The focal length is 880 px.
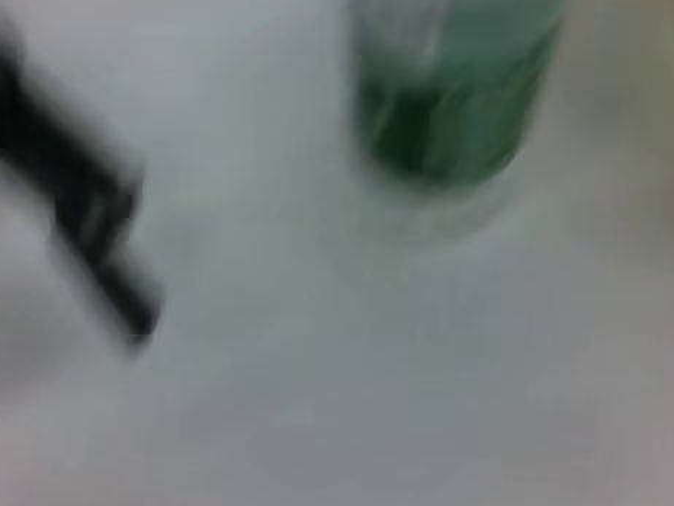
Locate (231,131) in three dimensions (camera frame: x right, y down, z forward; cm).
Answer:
(-4.0, -4.6, 33.3)

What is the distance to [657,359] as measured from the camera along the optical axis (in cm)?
28.4

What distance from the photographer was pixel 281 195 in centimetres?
31.9

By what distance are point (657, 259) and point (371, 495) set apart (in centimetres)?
12.3

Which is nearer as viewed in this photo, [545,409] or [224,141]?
[545,409]

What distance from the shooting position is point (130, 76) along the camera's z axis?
1.143ft

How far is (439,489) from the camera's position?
0.271 m

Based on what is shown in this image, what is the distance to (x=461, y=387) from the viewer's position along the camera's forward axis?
0.284 metres

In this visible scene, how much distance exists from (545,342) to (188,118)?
15.7cm

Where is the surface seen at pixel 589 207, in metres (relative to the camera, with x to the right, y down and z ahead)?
(0.088, -0.016, 0.308)

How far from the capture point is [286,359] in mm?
292

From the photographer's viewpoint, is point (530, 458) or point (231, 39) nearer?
point (530, 458)

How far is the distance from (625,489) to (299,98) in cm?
17.8

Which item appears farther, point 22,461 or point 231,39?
point 231,39

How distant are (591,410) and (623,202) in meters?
0.074

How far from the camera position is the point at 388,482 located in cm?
27.3

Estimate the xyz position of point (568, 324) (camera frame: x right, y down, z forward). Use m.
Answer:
(0.076, 0.023, 0.291)

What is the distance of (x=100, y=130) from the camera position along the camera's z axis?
338 millimetres

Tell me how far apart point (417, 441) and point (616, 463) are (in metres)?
0.060

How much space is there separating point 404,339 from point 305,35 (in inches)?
5.27

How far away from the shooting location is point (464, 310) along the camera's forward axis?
29.6 cm
